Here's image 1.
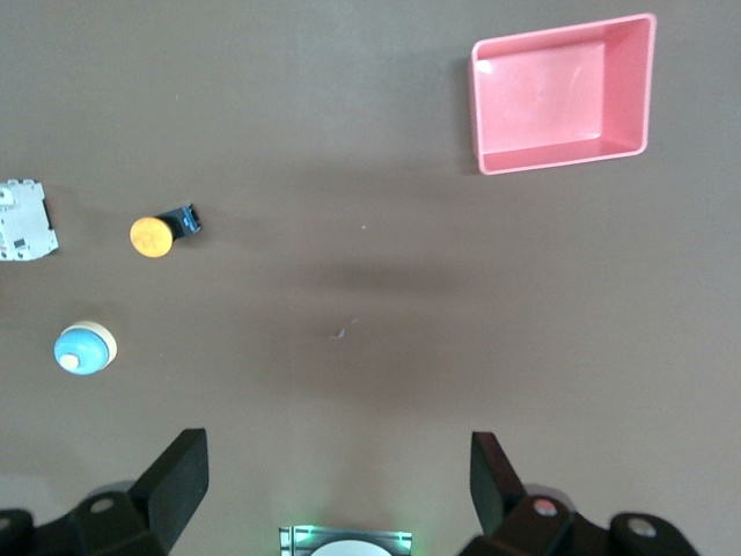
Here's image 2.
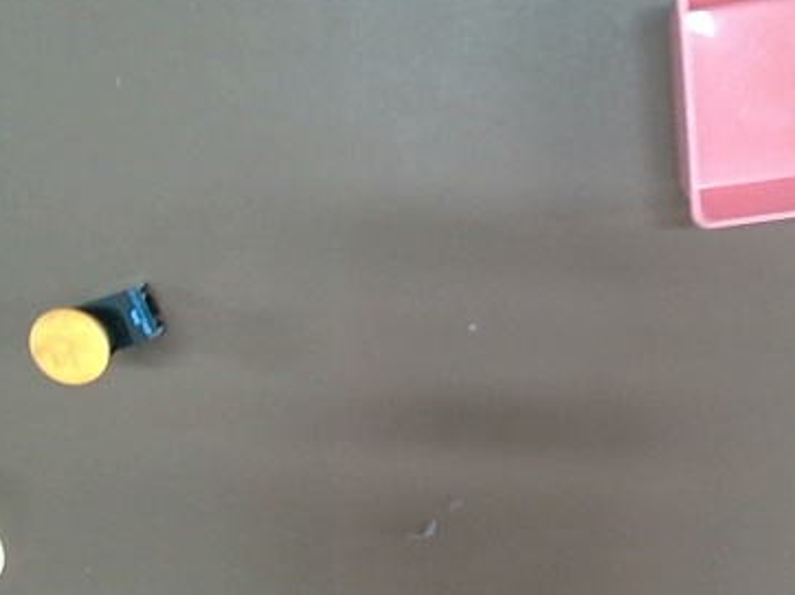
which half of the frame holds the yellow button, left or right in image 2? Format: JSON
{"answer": "left"}
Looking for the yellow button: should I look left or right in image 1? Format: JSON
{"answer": "left"}
